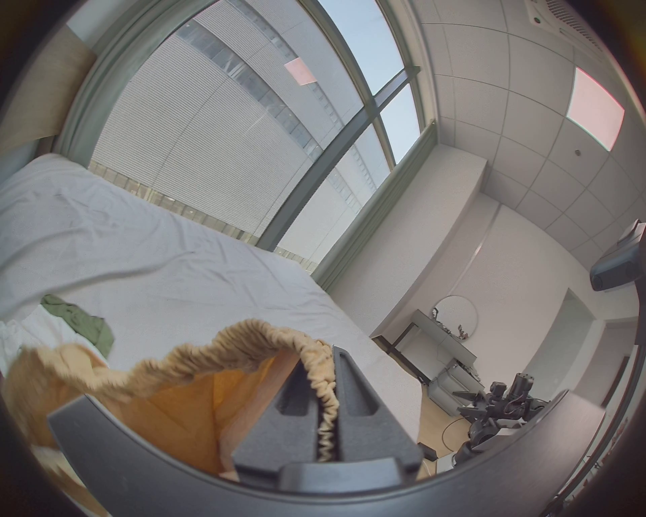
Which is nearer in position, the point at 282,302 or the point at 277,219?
the point at 282,302

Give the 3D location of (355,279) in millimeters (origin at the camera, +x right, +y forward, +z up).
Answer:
(407, 2109, -251)

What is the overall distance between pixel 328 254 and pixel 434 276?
1673mm

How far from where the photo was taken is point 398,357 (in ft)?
7.253

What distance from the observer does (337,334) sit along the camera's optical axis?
0.876 m

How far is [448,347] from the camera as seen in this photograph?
5.648 feet

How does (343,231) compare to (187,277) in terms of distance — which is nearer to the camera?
(187,277)

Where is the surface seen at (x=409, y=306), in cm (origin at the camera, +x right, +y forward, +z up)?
(129.8, 238.7, -70.2)

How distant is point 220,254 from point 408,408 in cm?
115.3

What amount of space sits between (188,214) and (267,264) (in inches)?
25.09

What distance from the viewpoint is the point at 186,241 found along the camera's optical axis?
0.639m

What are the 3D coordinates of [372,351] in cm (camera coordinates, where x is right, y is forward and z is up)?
(29.3, 93.3, -54.8)

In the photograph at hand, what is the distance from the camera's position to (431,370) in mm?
1958

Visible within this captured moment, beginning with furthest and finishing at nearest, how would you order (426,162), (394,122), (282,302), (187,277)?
(426,162), (394,122), (282,302), (187,277)

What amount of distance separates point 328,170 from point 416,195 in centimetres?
135.6

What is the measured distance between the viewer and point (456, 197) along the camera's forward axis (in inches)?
69.22

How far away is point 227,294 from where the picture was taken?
576mm

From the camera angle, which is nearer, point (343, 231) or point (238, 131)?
point (238, 131)

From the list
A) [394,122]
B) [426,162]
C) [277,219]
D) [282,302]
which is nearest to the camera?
[282,302]

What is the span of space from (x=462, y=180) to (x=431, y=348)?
231.2 cm

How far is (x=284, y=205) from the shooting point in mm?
1416

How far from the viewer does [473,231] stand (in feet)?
7.003

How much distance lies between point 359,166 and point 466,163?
161.7 centimetres
